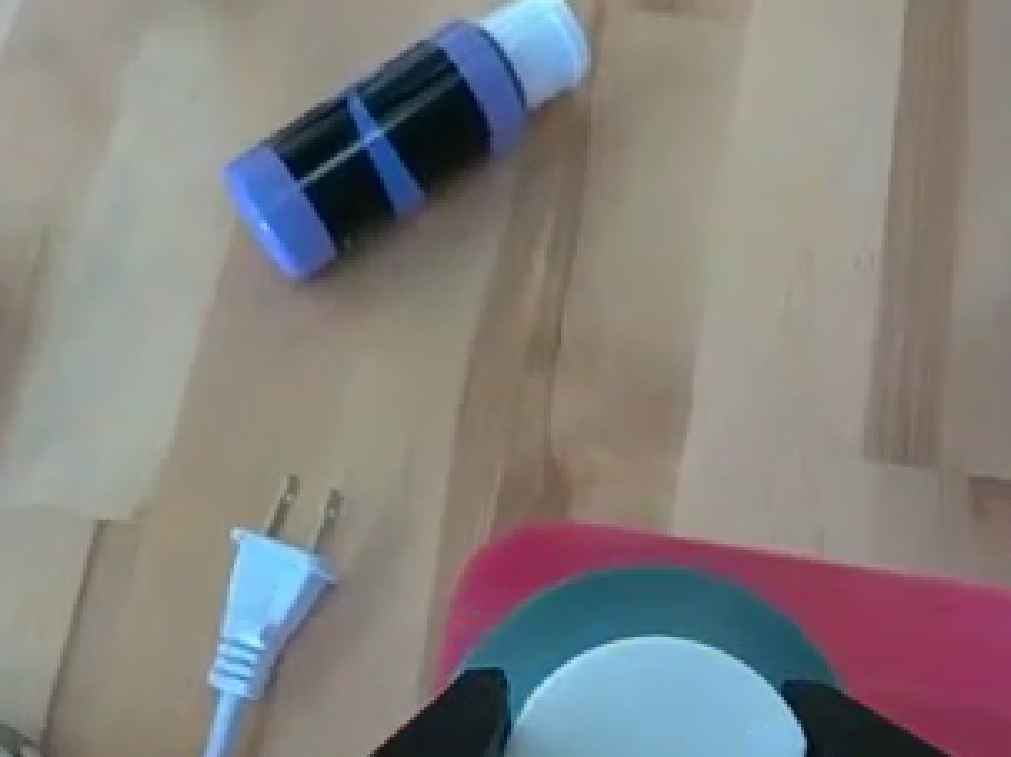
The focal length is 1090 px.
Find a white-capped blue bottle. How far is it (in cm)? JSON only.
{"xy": [352, 168], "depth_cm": 26.9}
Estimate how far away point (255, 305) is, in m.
0.292
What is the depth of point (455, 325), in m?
0.287
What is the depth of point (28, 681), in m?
0.266
